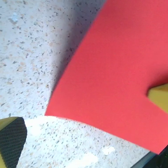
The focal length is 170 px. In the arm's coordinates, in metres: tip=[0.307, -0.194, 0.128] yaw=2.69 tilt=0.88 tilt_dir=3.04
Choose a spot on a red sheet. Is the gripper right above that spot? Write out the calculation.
Red sheet: at (121, 67)
Going straight down, the gripper lands at: (18, 81)
Error right in the image ≈ 0.092 m
Error up in the image ≈ 0.007 m
Image right, in the arm's axes = (cos(yaw), sin(yaw)) = (cos(2.69), sin(2.69)) = (-0.900, 0.436)
Image up, in the arm's axes = (-sin(yaw), cos(yaw)) = (-0.436, -0.900)
Move = error right * image right + error up * image up = 0.092 * (-0.900, 0.436) + 0.007 * (-0.436, -0.900) = (-0.086, 0.034) m
New position = tip + move = (0.307, -0.194) + (-0.086, 0.034) = (0.221, -0.160) m
Length of the move = sqrt((-0.086)^2 + 0.034^2) = 0.092 m
Lined up (within 0.02 m)? 0.092 >= 0.02, so no
